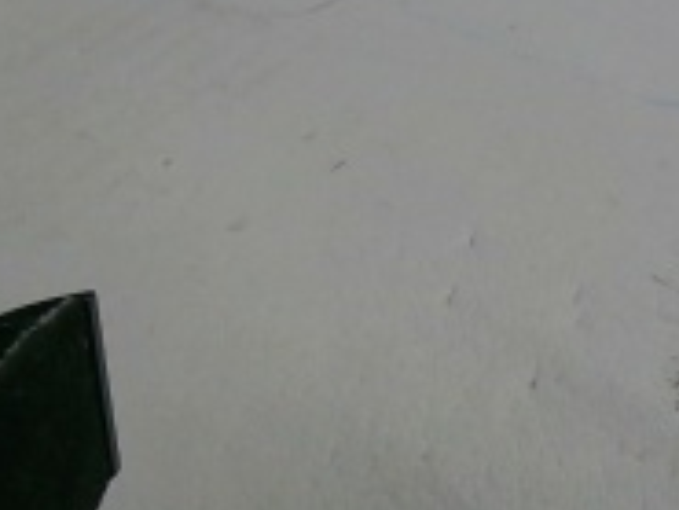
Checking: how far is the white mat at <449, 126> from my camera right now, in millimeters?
The white mat at <449, 126> sits 221 millimeters from the camera.
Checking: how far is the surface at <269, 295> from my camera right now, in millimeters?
The surface at <269, 295> sits 179 millimeters from the camera.
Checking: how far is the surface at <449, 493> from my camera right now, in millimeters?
The surface at <449, 493> sits 145 millimeters from the camera.
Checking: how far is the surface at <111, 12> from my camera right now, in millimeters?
The surface at <111, 12> sits 266 millimeters from the camera.
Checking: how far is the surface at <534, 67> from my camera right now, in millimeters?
The surface at <534, 67> sits 242 millimeters from the camera.
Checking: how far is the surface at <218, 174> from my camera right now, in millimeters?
The surface at <218, 174> sits 208 millimeters from the camera.
